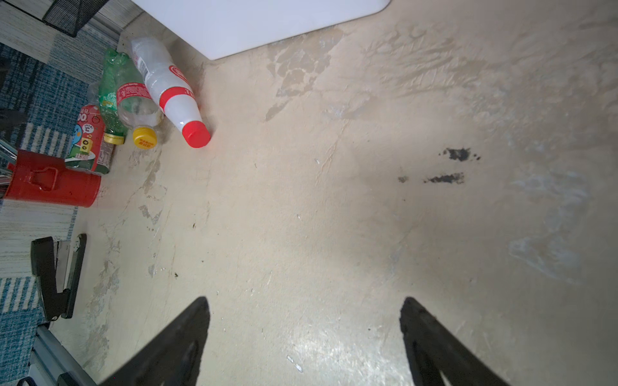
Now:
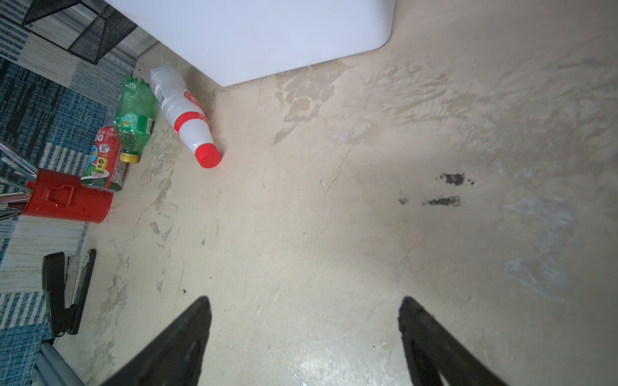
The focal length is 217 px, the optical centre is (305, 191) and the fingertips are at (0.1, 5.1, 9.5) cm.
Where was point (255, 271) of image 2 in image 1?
[247, 254]
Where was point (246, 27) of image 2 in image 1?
out of view
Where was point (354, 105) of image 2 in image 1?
[352, 76]
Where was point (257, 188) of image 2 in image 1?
[249, 168]
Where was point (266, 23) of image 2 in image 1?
out of view
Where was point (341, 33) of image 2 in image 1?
out of view
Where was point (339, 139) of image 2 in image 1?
[335, 114]
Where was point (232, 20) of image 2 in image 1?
out of view
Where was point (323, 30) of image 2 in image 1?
out of view
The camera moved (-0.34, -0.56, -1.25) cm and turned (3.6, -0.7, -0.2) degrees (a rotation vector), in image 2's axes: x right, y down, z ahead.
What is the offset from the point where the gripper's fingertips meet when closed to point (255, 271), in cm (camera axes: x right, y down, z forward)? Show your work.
Match in image 1: (247, 254)
Lens distortion: small
Without the rotation = (247, 254) rotated by (-3.6, 0.7, 0.2) degrees = (248, 269)
Parallax in x = 248 - 255 = -7 px, too small to triangulate
Depth by eye ≈ 24.1 cm
Right of the camera ≈ -5.6 cm
Down from the camera ≈ 8.3 cm
From the fingertips = (right, down, depth) - fingertips = (-5.6, 8.3, 24.1) - (0.1, 5.1, 9.5) = (-5.7, 3.2, 14.6) cm
Would closing now pinch that exact spot? no
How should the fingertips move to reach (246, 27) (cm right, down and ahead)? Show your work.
Match in image 1: out of view, so can't triangulate
Depth by eye ≈ 22.5 cm
Right of the camera ≈ -6.1 cm
Down from the camera ≈ -15.9 cm
From the fingertips = (right, down, depth) - fingertips = (-6.1, -15.9, 22.5) - (0.1, 5.1, 9.5) = (-6.2, -21.0, 13.0) cm
Would closing now pinch that exact spot? no
